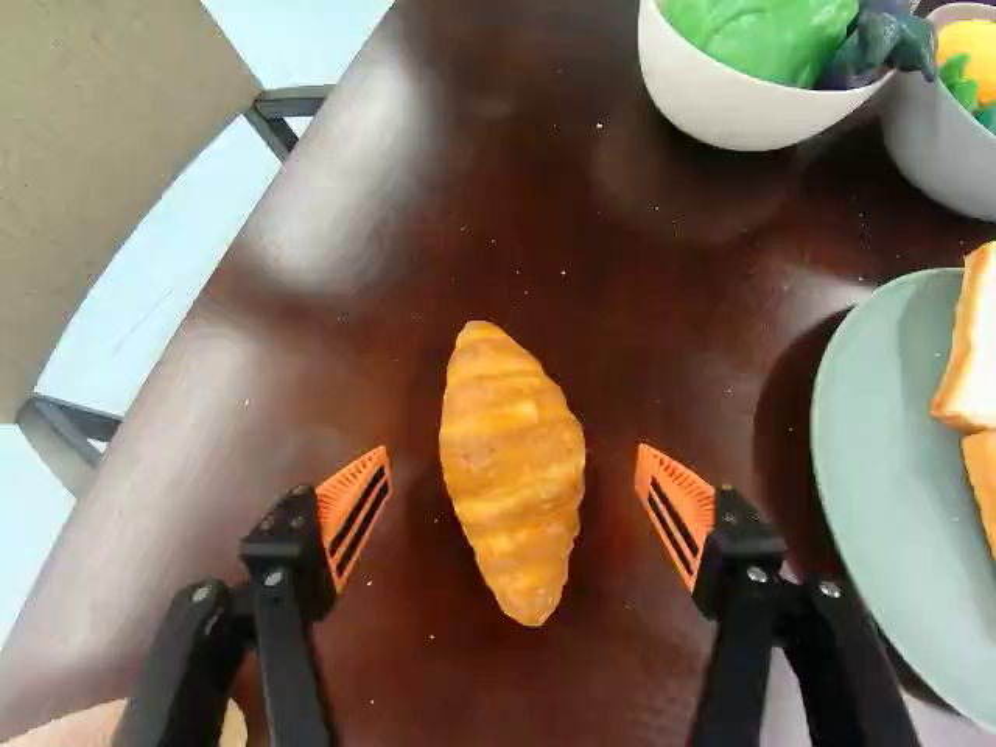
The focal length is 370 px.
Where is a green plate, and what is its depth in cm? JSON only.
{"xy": [873, 434], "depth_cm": 20.0}
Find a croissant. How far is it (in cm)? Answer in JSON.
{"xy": [515, 473], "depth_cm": 15.4}
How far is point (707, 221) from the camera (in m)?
0.246
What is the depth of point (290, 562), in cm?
11.1
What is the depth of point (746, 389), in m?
0.213
